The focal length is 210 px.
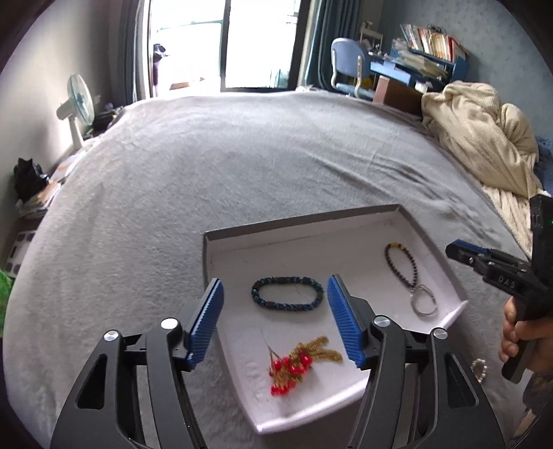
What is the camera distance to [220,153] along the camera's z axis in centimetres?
38.7

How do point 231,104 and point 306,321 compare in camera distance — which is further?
point 231,104

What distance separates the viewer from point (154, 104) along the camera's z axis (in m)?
0.58

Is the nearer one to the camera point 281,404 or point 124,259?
point 281,404

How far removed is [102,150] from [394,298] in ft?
2.13

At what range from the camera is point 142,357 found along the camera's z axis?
0.06 meters

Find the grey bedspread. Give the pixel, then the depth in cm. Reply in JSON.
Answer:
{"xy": [242, 166], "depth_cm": 36.5}

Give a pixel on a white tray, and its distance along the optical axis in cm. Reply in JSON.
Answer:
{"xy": [429, 242], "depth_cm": 25.6}

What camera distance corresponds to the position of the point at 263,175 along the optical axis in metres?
0.35

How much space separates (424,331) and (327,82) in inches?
87.97

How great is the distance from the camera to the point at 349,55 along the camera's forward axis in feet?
3.06

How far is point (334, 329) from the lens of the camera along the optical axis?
0.629 ft

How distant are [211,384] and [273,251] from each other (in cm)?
16.0

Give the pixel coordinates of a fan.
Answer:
(78, 107)

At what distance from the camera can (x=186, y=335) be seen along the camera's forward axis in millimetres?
70

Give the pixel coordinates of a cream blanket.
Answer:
[484, 138]

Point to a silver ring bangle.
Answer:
(423, 301)

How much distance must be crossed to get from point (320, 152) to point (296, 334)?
383 millimetres

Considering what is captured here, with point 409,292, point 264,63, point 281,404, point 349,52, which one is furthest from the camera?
point 264,63

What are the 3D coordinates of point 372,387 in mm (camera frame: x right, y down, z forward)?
(28, 47, 45)

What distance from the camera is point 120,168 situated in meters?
0.32

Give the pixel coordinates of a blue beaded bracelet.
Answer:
[288, 299]

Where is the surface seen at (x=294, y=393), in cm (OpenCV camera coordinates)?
(1.5, 14.3, 14.3)
